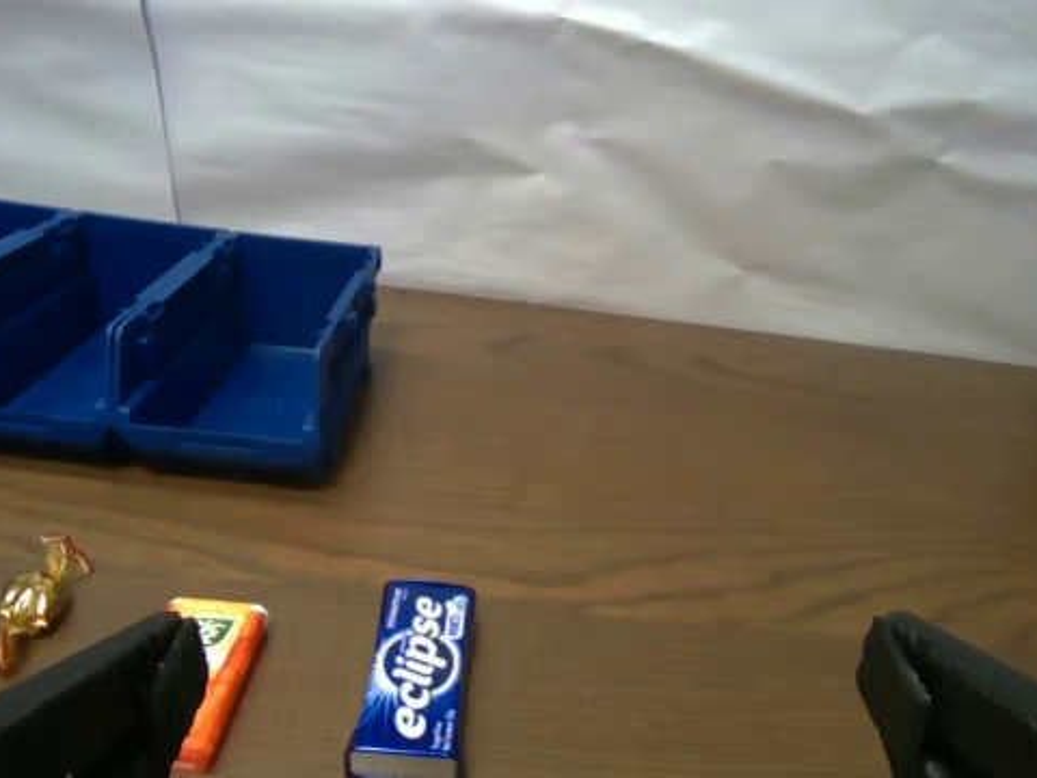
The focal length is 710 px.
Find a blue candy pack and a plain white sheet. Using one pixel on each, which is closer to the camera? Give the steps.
Blue candy pack: pixel (407, 738), depth ≈ 23.3 cm
Plain white sheet: pixel (863, 171), depth ≈ 53.8 cm
Depths: 23.3 < 53.8
Closer: blue candy pack
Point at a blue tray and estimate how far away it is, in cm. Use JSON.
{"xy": [163, 344], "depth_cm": 36.4}
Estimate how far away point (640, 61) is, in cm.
49.7
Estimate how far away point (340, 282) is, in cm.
47.1
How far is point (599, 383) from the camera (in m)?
0.51
